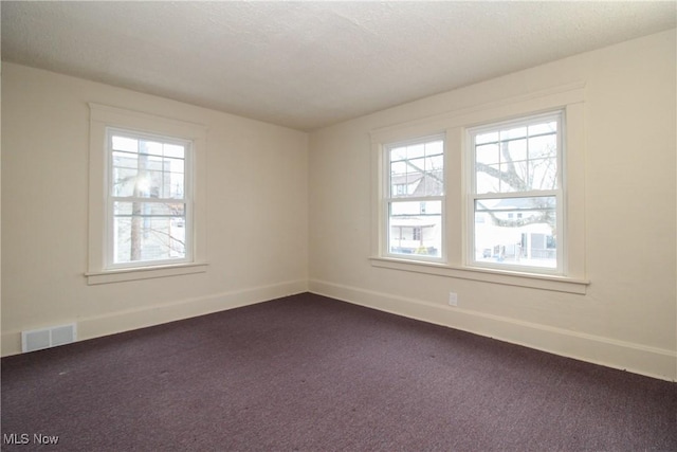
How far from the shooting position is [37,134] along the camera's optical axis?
2.98m

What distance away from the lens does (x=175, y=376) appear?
8.09 feet

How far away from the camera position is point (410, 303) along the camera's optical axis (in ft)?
12.7

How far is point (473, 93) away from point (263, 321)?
3.31 metres

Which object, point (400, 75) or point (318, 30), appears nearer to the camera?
point (318, 30)

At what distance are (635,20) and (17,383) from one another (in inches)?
197

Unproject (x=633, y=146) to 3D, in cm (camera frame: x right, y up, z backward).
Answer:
(225, 61, -252)

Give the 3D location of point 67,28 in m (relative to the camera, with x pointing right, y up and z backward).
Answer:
(-1.94, 1.41, -2.35)

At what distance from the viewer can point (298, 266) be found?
202 inches

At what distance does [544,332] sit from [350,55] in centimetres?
292

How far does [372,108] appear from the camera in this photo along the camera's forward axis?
407 centimetres

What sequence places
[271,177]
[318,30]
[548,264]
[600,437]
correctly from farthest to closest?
[271,177]
[548,264]
[318,30]
[600,437]

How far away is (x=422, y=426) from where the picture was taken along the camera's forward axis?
1882 mm

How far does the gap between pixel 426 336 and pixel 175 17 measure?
3349 mm

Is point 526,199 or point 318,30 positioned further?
point 526,199

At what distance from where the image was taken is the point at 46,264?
3.04 meters

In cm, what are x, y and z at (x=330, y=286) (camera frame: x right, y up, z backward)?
(-12, -89, -485)

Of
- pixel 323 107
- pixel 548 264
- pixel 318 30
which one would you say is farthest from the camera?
pixel 323 107

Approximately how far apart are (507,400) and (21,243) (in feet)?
13.4

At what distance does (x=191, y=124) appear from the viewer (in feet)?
12.9

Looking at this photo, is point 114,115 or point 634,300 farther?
point 114,115

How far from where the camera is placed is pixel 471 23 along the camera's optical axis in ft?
7.57

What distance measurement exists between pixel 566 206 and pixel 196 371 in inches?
131
